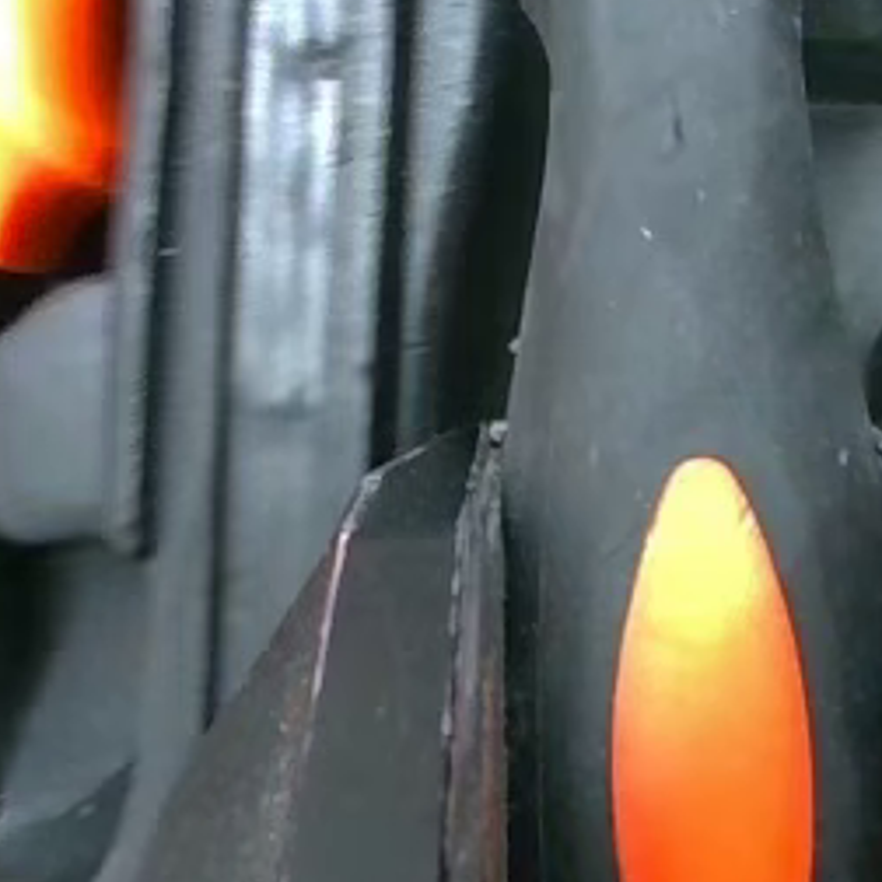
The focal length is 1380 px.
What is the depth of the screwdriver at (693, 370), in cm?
8.0
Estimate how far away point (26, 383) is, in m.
0.113
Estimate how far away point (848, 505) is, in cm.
7.8
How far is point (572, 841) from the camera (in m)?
0.075
